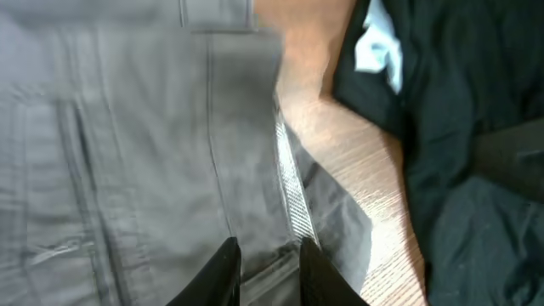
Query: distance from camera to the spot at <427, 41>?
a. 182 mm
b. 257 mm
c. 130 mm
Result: b. 257 mm
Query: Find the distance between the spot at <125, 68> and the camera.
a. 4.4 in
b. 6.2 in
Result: b. 6.2 in
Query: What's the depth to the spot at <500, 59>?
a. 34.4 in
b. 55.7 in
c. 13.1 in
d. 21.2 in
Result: c. 13.1 in
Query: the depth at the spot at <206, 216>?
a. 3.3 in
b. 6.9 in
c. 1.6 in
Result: b. 6.9 in
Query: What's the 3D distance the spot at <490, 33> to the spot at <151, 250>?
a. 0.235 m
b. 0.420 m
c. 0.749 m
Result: b. 0.420 m
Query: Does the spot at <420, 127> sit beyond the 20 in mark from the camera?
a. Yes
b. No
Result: b. No
